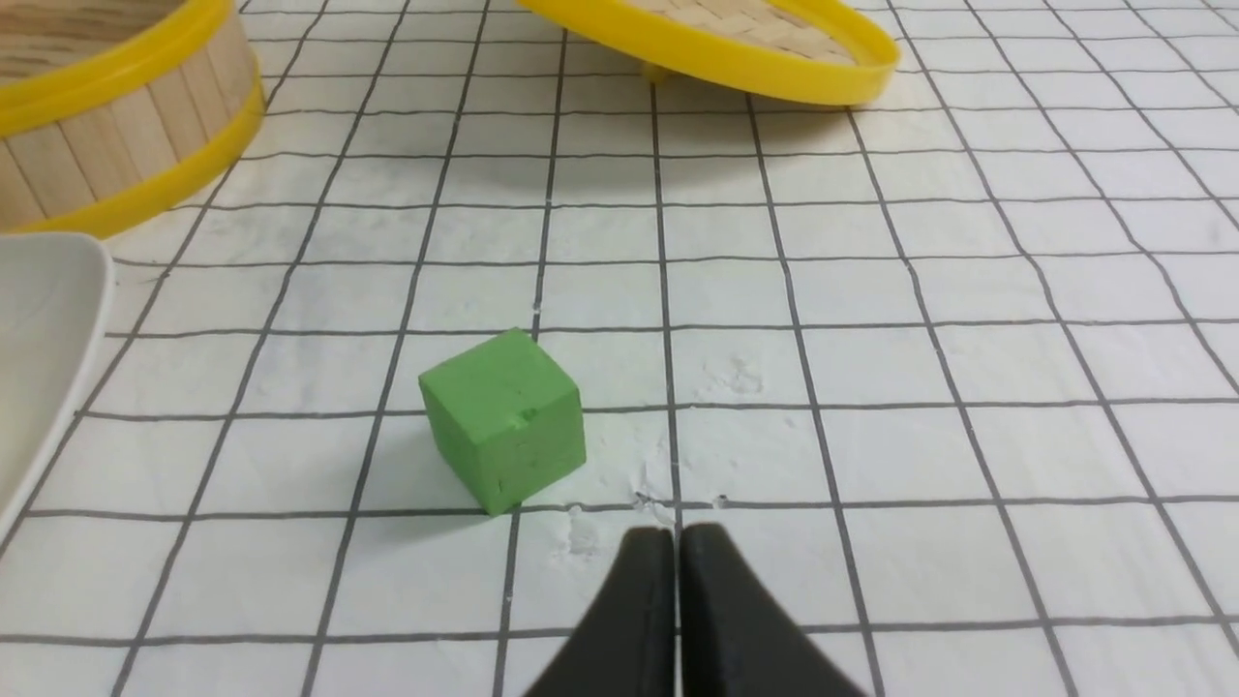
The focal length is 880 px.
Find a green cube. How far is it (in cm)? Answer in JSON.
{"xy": [500, 395], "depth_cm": 24.7}
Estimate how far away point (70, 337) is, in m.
0.29
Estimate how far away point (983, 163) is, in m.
0.40
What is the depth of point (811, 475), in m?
0.27
